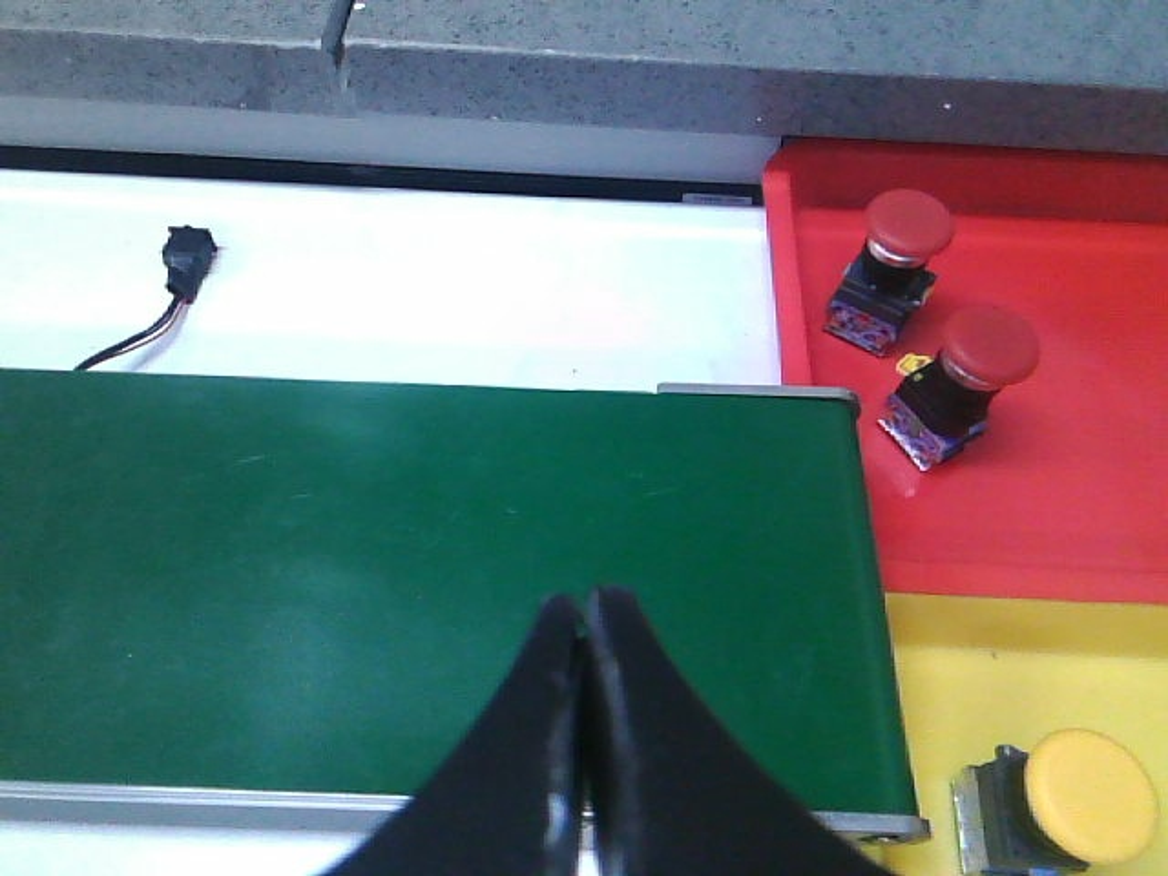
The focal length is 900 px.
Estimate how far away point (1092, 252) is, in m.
0.481
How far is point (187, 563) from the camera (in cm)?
30.4
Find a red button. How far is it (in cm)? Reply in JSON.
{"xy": [909, 223], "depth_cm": 38.4}
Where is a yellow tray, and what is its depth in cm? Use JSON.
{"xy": [995, 670], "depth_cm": 36.1}
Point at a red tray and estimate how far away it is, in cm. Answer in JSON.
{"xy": [1048, 510], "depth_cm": 39.7}
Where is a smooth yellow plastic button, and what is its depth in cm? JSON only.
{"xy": [1088, 789], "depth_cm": 26.5}
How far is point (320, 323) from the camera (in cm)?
44.5
